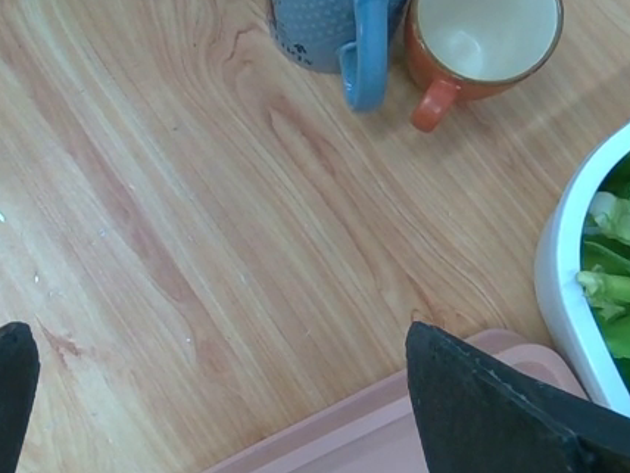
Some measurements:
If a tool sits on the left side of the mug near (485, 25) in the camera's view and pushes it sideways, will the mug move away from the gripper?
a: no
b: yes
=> b: yes
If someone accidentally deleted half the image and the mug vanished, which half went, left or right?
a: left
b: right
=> b: right
